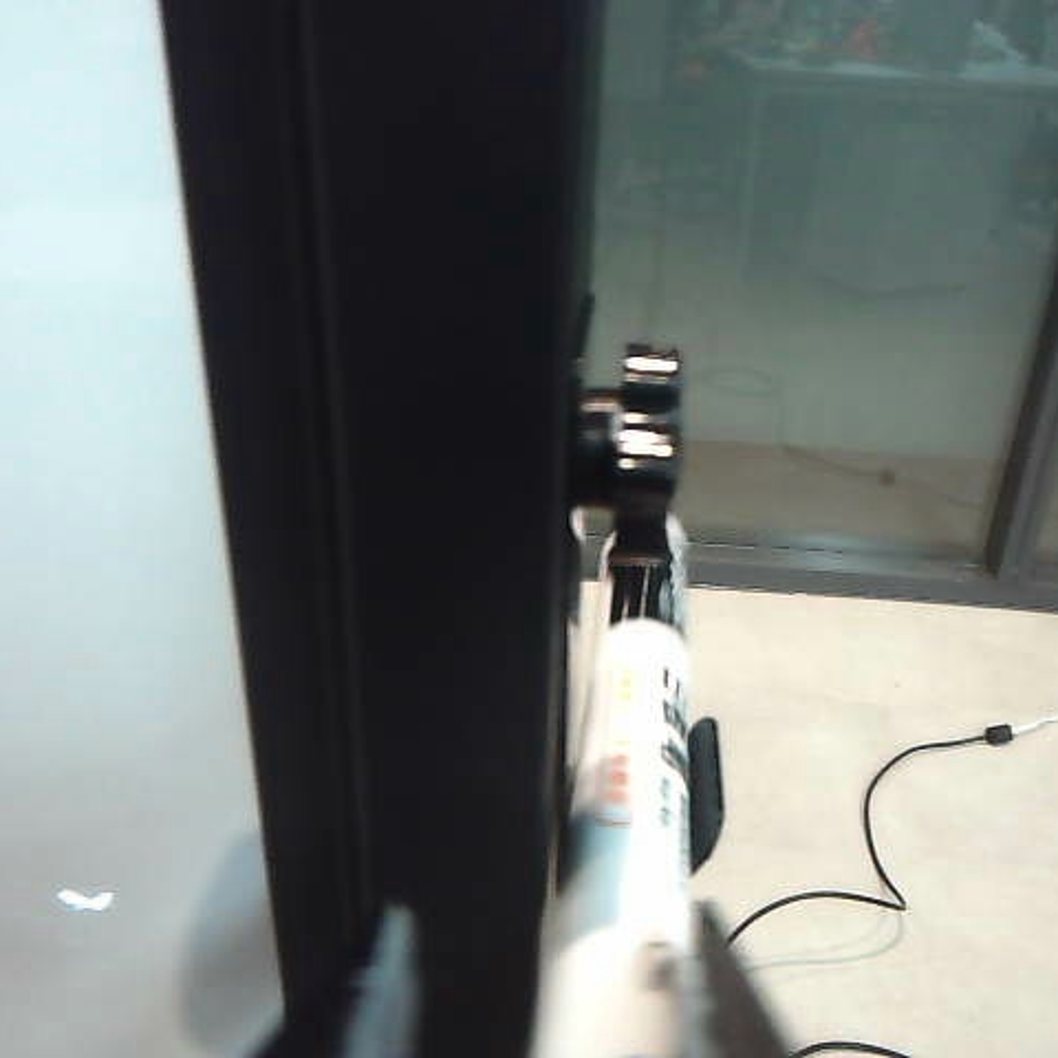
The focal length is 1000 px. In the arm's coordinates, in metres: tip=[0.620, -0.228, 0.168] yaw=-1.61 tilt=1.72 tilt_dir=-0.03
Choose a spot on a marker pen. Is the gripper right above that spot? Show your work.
Marker pen: pixel (627, 750)
Going straight down, the gripper lands at: (546, 978)
Gap right in the picture ≈ 0.007 m
Gap up in the picture ≈ 0.027 m
Picture right, in the arm's axes = (cos(yaw), sin(yaw)) = (cos(-1.61), sin(-1.61)) = (-0.039, -0.999)
Picture up, in the arm's axes = (-sin(yaw), cos(yaw)) = (0.999, -0.039)
Move = gap right × picture right + gap up × picture up = 0.007 × (-0.039, -0.999) + 0.027 × (0.999, -0.039) = (0.027, -0.008) m
Target = tip + move = (0.620, -0.228) + (0.027, -0.008) = (0.647, -0.236) m
Distance to move = √(0.027² + (-0.008)²) = 0.028 m
Lined up (within 0.02 m)? 0.028 ≥ 0.02, so no
